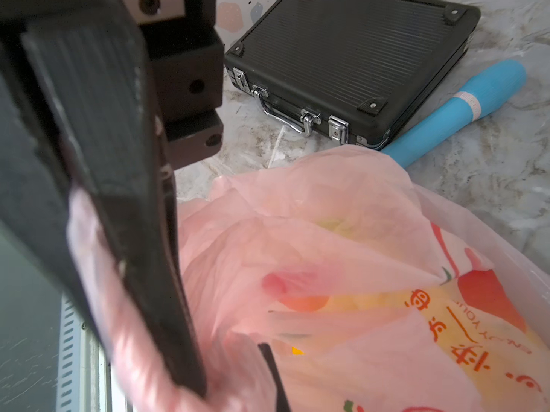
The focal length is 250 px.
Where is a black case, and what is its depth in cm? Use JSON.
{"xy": [348, 56], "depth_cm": 33.7}
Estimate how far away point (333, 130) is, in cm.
32.5
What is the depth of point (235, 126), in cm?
44.0
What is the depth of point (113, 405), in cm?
31.7
